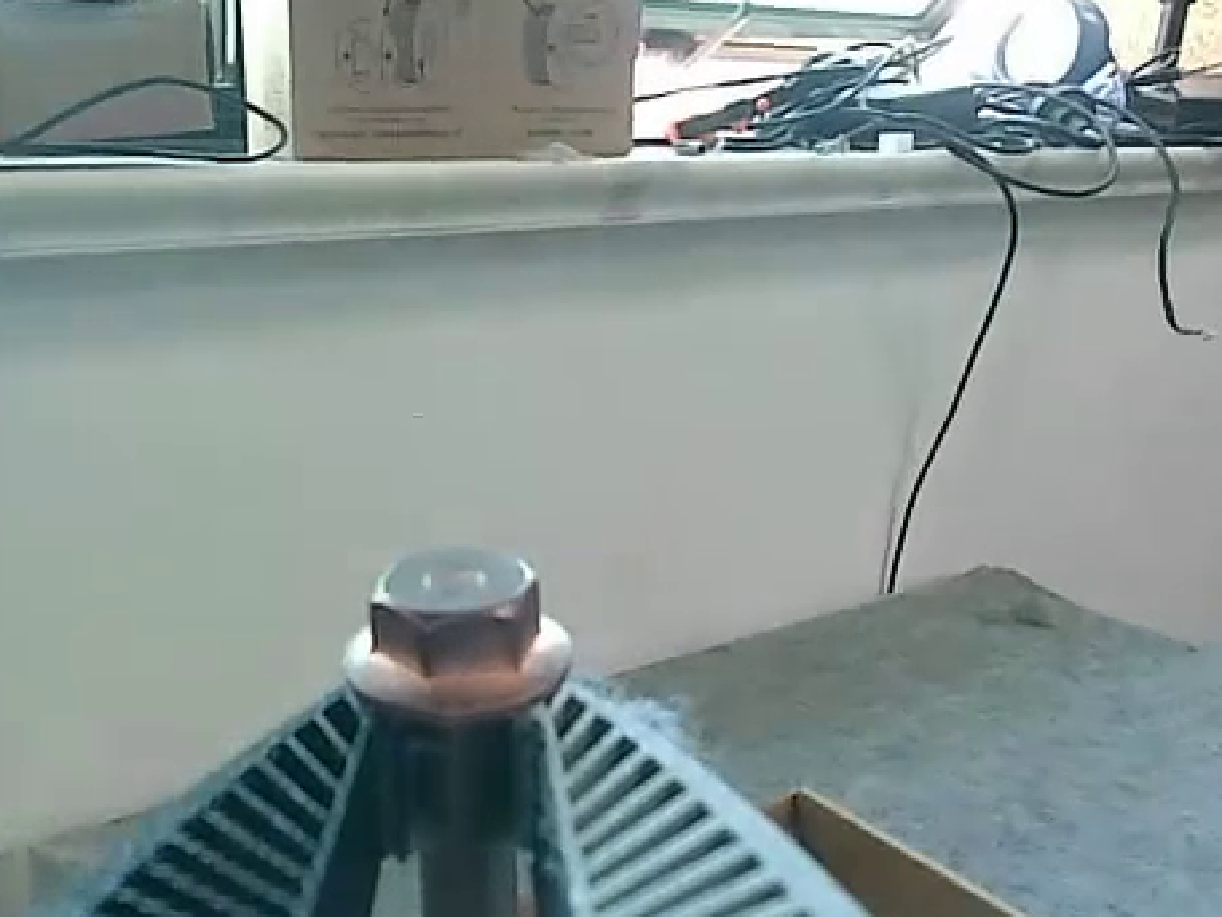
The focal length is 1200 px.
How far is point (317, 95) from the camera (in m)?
0.528
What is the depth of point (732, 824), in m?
0.100
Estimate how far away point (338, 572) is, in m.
0.551
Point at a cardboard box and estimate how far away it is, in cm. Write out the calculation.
Position in the image: (435, 9)
Edges: (242, 10), (639, 10)
Span in pixels = 639 - 242 = 397 px
Physical span ≈ 19.4 cm
Depth = focal length × physical span / span in pixels = 1200 × 19.4 / 397 = 58.6 cm
